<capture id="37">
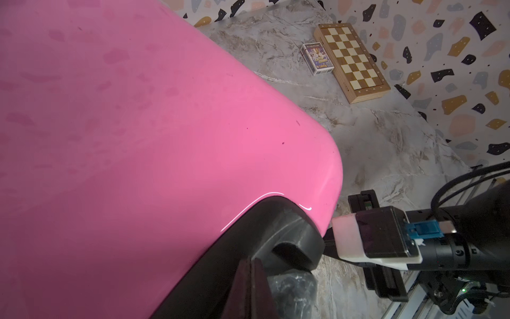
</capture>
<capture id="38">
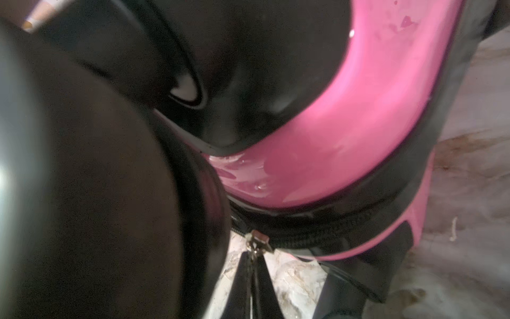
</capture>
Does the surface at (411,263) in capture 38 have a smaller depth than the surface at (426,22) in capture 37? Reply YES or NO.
YES.
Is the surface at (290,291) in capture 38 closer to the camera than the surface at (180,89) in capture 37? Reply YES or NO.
NO.
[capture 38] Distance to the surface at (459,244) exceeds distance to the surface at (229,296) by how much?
5.6cm.
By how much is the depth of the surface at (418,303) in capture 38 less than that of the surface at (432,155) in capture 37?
36.0cm.
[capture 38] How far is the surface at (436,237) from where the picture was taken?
13.3cm.
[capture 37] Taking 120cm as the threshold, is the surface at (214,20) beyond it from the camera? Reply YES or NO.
NO.
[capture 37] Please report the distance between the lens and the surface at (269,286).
7.2cm.
